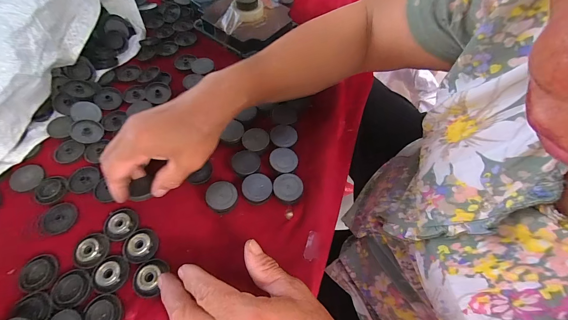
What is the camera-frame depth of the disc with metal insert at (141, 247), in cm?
26.9
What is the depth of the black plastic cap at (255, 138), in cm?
32.9
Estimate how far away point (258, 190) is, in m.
0.291
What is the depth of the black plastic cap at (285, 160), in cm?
31.2
